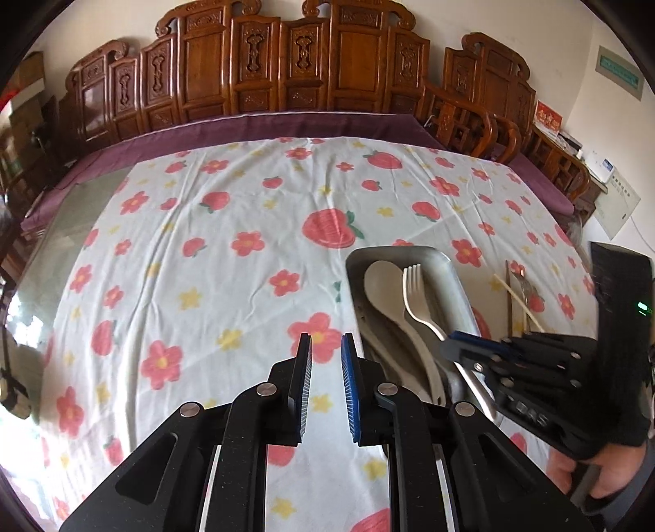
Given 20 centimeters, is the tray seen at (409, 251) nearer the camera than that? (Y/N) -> N
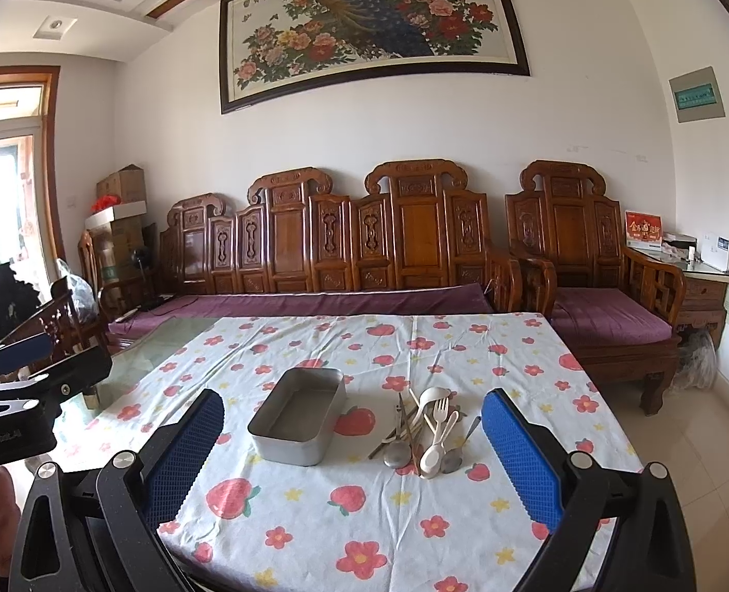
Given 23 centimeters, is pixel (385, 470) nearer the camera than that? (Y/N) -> N
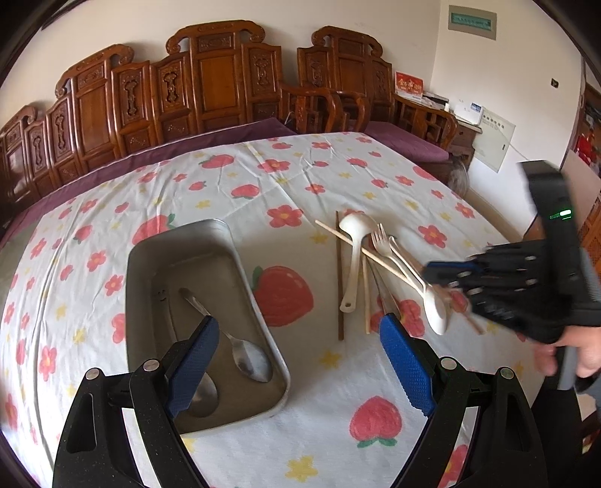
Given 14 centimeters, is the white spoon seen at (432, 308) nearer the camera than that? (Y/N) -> N
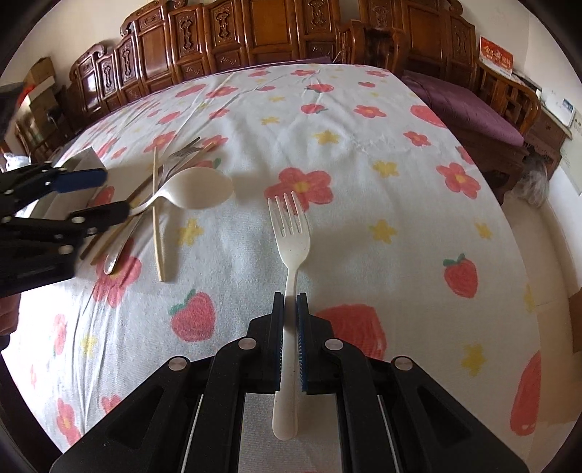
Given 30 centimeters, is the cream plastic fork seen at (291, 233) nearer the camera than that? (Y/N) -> Y
